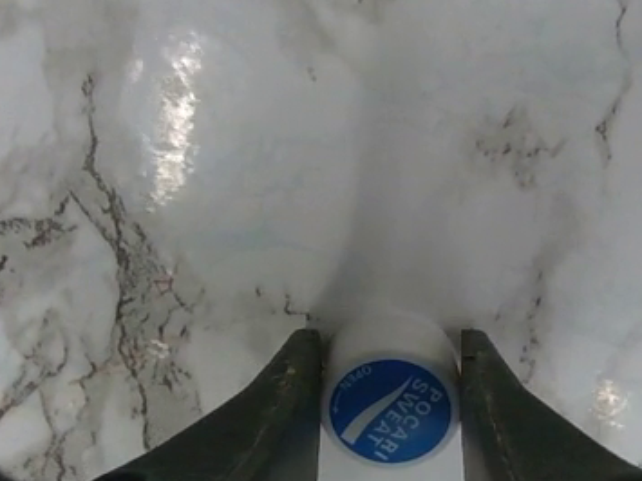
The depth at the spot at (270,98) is 13.7 cm.
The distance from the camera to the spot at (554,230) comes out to 13.9 cm.
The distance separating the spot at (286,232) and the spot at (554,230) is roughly 5.4 cm.
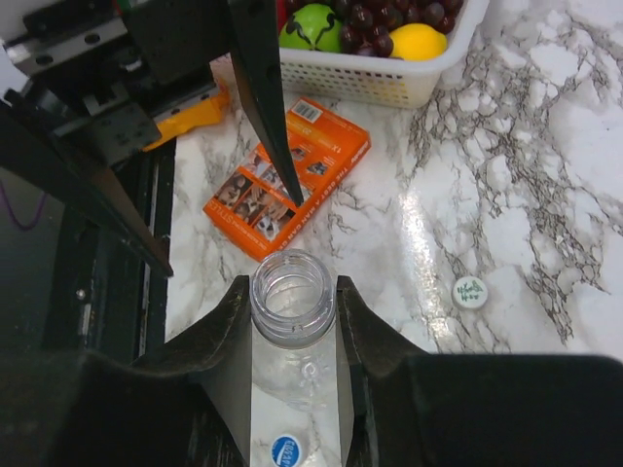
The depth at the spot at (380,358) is 7.2 cm.
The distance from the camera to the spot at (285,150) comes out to 21.3 cm.
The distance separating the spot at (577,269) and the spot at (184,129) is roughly 45.7 cm.
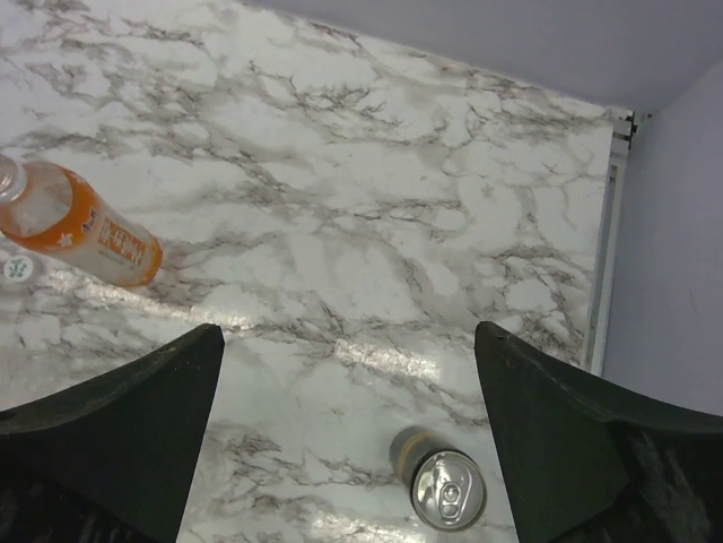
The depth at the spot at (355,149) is 52.3 cm.
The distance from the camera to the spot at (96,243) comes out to 34.2 cm.
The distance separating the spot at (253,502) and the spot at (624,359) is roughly 42.5 cm.
